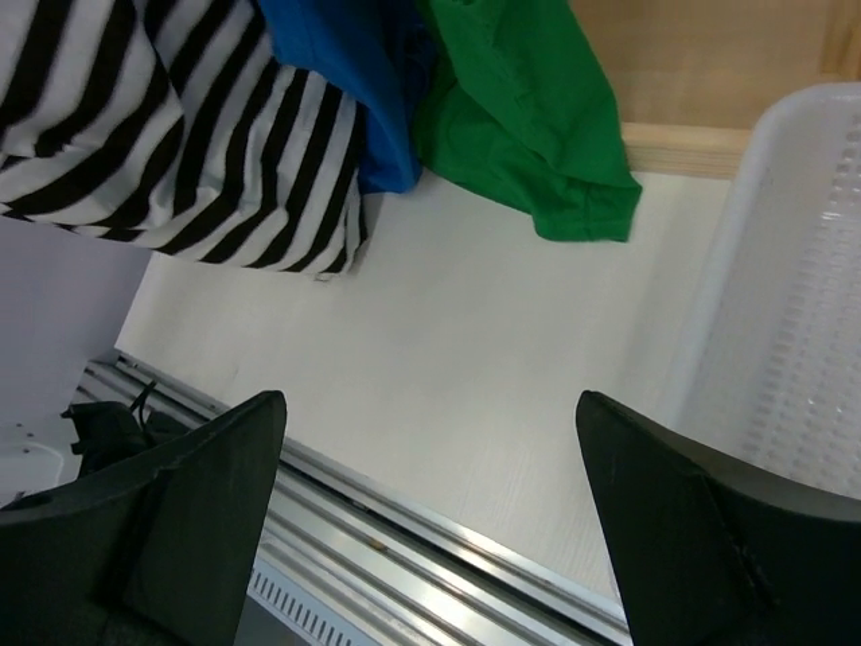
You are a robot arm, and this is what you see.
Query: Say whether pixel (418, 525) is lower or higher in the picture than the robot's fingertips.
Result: Lower.
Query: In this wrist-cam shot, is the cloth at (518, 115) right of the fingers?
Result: Yes.
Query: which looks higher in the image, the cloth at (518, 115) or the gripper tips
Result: The cloth at (518, 115).
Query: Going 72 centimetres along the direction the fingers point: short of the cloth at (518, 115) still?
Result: No.
